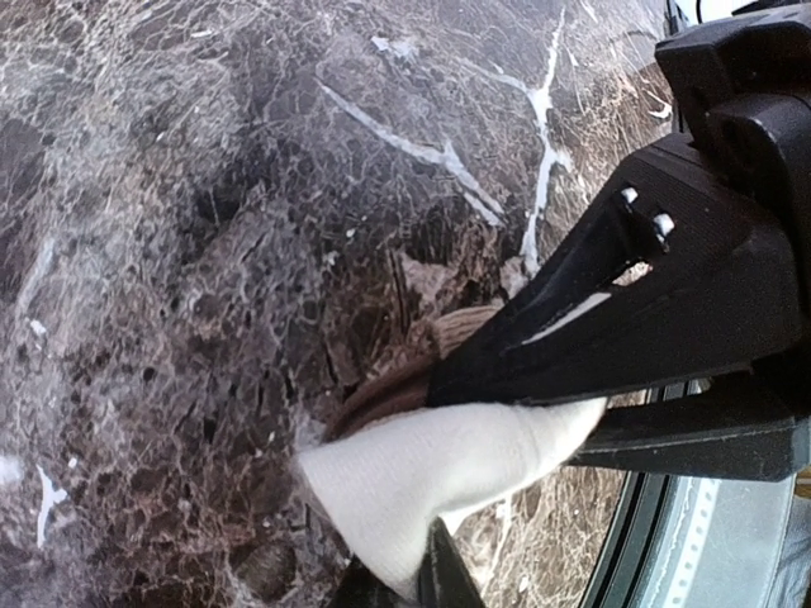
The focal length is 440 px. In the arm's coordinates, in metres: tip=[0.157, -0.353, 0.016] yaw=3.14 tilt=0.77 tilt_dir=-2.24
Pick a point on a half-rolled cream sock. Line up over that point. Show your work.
Half-rolled cream sock: pixel (423, 465)
Spot straight below the gripper: (378, 518)
Gap right in the picture ≈ -0.006 m (measured parallel to the ground, though from here the point appears right of the landing spot)
Gap up in the picture ≈ 0.020 m
Picture right, in the arm's axes = (cos(yaw), sin(yaw)) = (cos(3.14), sin(3.14)) = (-1.000, 0.002)
Picture up, in the arm's axes = (-sin(yaw), cos(yaw)) = (-0.002, -1.000)
Move = gap right × picture right + gap up × picture up = -0.006 × (-1.000, 0.002) + 0.020 × (-0.002, -1.000) = (0.006, -0.020) m
Goal = tip + move = (0.157, -0.353) + (0.006, -0.020) = (0.163, -0.373) m
Length of the move = √(0.006² + (-0.020)²) = 0.021 m
Lined up to begin with (within 0.02 m)? 0.021 ≥ 0.02, so no
